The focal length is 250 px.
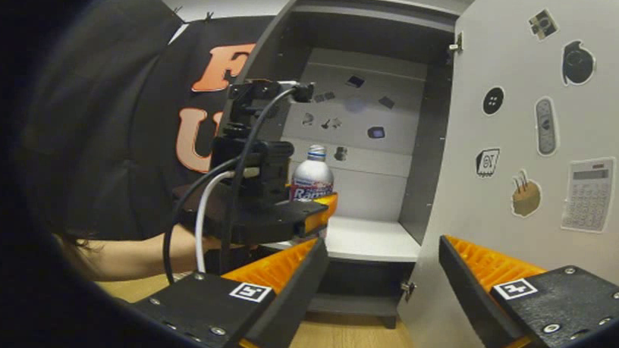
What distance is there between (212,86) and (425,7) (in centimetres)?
91.9

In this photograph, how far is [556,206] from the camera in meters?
0.102

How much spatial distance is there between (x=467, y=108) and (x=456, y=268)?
29.0 centimetres

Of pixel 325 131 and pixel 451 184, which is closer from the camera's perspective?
pixel 451 184

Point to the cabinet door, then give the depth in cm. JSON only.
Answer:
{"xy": [576, 172], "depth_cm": 8.5}

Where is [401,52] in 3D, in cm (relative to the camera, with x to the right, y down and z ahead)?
(24.9, -40.2, 58.1)

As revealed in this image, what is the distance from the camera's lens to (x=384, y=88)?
2.183 feet

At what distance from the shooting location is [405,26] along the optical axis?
16.13 inches

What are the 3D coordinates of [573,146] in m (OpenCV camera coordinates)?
(0.175, -0.015, 0.087)

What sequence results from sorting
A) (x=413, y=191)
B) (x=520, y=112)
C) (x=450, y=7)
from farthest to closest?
(x=450, y=7), (x=413, y=191), (x=520, y=112)

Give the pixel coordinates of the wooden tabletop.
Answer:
(340, 346)

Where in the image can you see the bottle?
(312, 178)

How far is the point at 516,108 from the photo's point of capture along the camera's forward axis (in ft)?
0.533

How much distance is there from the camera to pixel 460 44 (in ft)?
1.035

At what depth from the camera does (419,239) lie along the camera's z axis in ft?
1.491

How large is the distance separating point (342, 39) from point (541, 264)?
0.704 metres

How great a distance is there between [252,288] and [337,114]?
2.176 ft

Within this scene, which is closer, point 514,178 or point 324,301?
point 514,178

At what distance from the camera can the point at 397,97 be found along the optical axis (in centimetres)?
65.9

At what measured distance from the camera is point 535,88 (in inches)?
5.13
